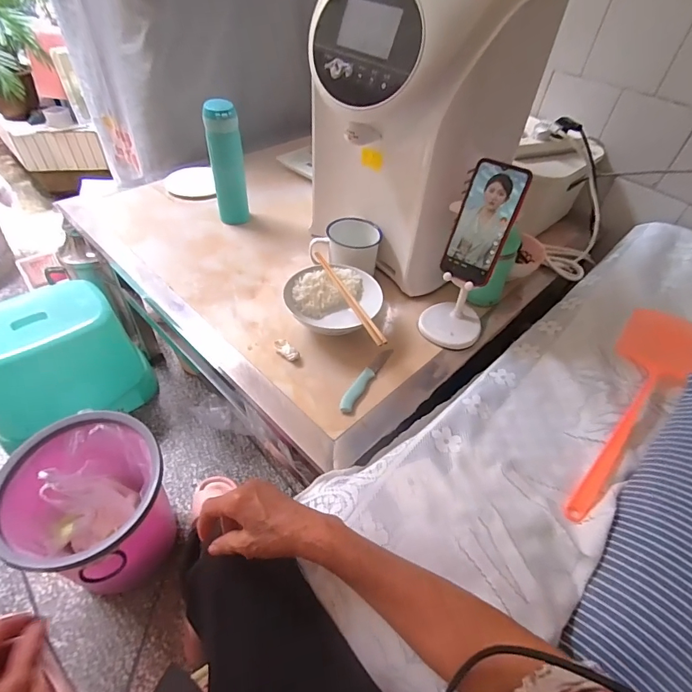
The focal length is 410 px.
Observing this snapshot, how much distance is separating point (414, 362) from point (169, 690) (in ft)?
1.639

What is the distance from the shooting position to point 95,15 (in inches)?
37.64

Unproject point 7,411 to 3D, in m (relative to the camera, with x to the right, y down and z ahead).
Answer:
(-0.774, 0.151, 0.940)

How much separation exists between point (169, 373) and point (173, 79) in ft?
2.580

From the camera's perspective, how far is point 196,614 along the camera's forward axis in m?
0.462

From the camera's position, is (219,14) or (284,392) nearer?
(284,392)

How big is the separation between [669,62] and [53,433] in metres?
1.304

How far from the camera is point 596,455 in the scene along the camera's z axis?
52.4cm

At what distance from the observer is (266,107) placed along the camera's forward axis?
109.8 centimetres

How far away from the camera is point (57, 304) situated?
3.255 ft

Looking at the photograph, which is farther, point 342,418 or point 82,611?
point 82,611

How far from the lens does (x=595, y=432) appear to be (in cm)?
55.2

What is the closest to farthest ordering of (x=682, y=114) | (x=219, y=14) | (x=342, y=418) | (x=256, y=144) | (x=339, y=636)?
1. (x=339, y=636)
2. (x=342, y=418)
3. (x=682, y=114)
4. (x=219, y=14)
5. (x=256, y=144)

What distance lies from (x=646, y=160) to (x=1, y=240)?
1.965 meters

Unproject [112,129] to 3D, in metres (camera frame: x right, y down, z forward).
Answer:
(-0.715, -0.661, 1.256)

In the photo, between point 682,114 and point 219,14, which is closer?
point 682,114

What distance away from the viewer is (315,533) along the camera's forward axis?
38.0 cm

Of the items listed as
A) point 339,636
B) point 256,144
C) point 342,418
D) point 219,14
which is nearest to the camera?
point 339,636

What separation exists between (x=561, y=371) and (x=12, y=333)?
1122 mm

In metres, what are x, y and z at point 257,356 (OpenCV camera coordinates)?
(-0.136, 0.016, 0.630)

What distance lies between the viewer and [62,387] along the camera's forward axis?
1004mm

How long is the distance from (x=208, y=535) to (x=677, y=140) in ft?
3.403

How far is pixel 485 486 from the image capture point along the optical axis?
1.559ft
